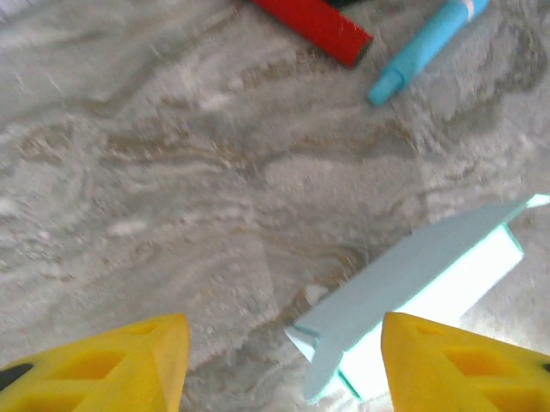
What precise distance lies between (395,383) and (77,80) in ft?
1.299

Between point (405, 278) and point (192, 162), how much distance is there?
223 mm

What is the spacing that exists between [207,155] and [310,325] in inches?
7.45

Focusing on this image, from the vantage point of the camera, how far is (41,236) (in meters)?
0.295

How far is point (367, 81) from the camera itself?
0.385 m

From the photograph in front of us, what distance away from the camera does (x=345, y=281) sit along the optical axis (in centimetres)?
31.1

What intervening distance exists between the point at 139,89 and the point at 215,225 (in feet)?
0.552

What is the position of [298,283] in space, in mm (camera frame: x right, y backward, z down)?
(18, -306, 70)

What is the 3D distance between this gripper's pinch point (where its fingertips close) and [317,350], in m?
0.110

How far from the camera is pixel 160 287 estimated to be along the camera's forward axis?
292 millimetres

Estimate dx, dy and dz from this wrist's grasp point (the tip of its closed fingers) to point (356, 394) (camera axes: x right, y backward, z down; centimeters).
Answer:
(4.2, -9.7, 7.2)

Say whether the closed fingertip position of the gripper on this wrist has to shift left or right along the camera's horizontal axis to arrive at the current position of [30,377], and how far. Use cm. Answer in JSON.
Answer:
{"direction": "left", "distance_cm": 4.6}

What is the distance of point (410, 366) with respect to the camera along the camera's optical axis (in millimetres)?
73

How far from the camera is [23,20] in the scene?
363 millimetres

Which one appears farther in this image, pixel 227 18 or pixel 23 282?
pixel 227 18

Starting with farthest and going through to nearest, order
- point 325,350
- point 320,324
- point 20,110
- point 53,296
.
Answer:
point 20,110, point 53,296, point 320,324, point 325,350

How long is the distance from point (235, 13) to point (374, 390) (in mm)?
406

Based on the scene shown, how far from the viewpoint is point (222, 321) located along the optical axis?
289 mm

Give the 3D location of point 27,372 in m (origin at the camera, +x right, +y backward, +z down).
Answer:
(-0.047, -0.062, 0.031)

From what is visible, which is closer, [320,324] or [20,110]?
[320,324]

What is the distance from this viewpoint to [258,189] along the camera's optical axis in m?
0.330

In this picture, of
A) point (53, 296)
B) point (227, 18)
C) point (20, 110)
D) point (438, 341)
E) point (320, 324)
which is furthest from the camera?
point (227, 18)

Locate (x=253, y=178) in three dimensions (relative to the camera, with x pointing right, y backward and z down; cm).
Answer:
(-2.5, -33.3, -2.8)

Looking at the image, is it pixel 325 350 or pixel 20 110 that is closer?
pixel 325 350

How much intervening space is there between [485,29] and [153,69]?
1.366 feet

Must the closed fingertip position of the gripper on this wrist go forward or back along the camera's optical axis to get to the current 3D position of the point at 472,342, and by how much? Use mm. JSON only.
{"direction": "back", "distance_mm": 22}

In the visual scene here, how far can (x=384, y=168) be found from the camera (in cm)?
35.2
